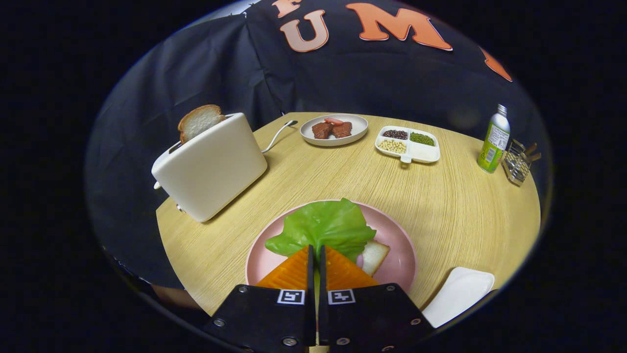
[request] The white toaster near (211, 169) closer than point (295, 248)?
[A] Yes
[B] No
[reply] [B] No
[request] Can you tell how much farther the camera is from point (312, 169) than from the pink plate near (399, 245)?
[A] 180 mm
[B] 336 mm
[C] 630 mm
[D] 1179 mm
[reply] [A] 180 mm
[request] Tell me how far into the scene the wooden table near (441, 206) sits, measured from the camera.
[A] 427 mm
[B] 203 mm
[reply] [B] 203 mm
